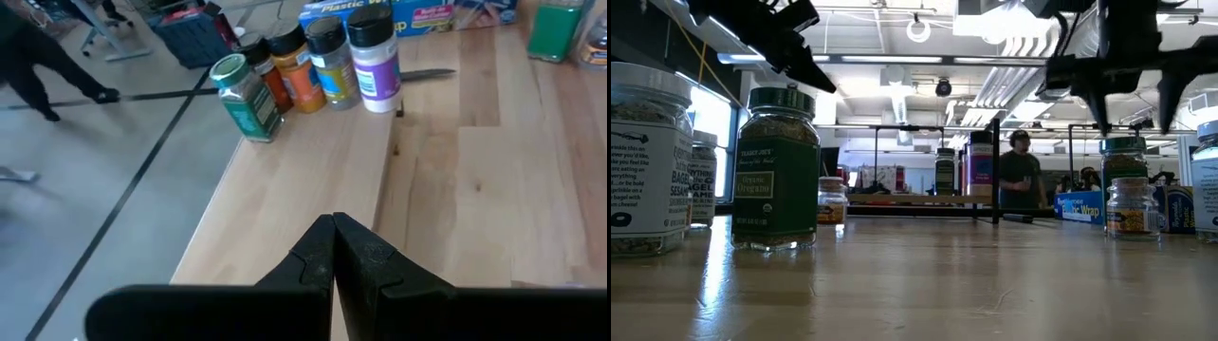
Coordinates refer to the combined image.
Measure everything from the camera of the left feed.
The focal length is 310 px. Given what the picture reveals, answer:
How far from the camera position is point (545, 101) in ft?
1.157

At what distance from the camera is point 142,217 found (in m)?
1.643

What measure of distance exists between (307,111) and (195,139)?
1.642 m

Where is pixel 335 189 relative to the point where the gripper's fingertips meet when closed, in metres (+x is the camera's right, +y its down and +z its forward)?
(0.021, -0.003, 0.213)

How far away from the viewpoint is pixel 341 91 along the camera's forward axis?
1.196 feet

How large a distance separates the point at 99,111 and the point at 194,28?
3.974ft

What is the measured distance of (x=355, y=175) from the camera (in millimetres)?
325

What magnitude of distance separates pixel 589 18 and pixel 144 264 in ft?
5.471

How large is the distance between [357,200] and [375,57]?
14.4cm

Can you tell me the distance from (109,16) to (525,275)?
4.212 metres

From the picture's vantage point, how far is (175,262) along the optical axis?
4.580ft

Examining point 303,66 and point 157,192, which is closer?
point 303,66

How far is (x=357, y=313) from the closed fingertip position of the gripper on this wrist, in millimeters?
35

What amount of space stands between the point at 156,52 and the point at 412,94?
10.178 feet

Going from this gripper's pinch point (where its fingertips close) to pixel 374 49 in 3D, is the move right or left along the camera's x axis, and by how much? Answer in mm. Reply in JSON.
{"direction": "right", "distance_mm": 57}

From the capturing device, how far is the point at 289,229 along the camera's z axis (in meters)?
0.312

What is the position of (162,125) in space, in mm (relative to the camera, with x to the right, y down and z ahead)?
(-986, -331, 2110)

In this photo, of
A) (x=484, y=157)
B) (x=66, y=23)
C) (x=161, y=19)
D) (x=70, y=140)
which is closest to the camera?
(x=484, y=157)

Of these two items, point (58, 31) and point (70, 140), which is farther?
point (58, 31)

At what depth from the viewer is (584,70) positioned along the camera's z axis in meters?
0.360

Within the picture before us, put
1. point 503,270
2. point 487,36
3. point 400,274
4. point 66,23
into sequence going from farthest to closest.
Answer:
1. point 66,23
2. point 487,36
3. point 503,270
4. point 400,274

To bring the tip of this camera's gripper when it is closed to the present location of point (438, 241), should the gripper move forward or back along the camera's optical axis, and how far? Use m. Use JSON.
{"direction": "forward", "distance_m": 0.190}

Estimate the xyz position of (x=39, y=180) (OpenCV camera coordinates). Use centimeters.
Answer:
(-195.8, 5.1, 223.5)

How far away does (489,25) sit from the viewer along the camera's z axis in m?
0.455

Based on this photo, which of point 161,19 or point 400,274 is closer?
point 400,274

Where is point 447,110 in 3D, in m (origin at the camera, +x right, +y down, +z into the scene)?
(0.181, -0.081, 0.392)

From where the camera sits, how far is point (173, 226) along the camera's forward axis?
153.4 cm
